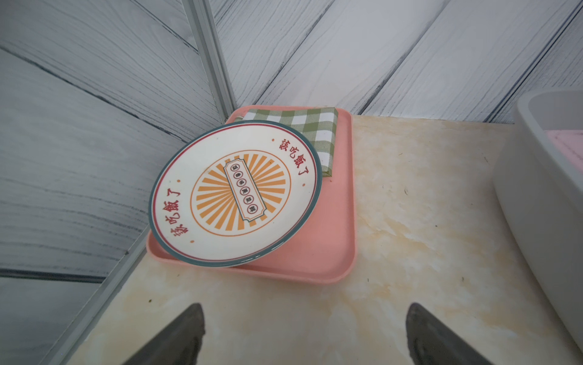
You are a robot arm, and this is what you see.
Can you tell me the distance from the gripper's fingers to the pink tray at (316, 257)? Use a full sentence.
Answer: The gap between the jaw tips and the pink tray at (316, 257) is about 11.1cm.
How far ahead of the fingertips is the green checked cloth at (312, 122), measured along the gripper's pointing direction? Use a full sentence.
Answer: The fingertips would come level with the green checked cloth at (312, 122) after a forward move of 28.6cm.
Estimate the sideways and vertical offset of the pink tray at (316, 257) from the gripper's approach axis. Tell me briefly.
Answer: It's 1.9cm right and 5.9cm down.
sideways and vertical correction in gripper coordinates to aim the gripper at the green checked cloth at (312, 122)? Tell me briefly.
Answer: Shift 2.6cm right and 3.1cm up.
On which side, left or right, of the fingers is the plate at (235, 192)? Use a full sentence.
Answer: To grasp the plate at (235, 192), the jaws have to slide left.
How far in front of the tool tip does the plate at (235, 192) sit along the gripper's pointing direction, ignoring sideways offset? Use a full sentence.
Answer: Along the gripper's pointing direction, the plate at (235, 192) lies ahead of the fingertips by 16.1cm.
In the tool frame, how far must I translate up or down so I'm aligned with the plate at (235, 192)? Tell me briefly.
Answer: The gripper should go 2.6cm down.
